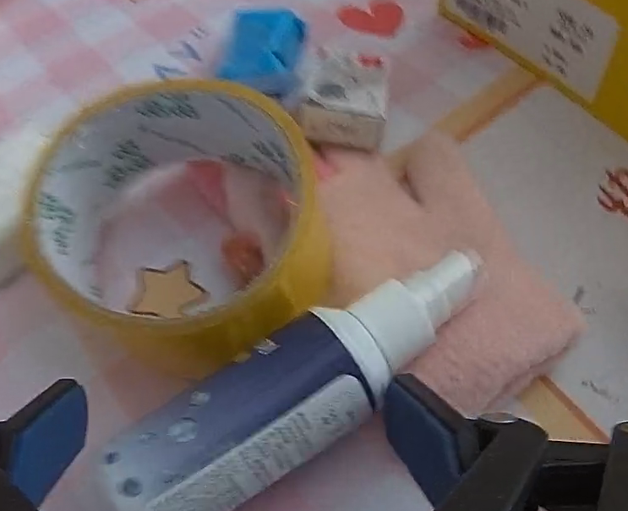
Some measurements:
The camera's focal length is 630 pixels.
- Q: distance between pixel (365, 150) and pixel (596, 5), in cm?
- 12 cm
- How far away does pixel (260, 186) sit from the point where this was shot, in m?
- 0.21 m
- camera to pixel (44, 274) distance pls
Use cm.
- 16 cm
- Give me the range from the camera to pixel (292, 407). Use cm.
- 15 cm
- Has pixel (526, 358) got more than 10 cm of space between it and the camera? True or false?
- true
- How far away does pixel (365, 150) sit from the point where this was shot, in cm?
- 24 cm
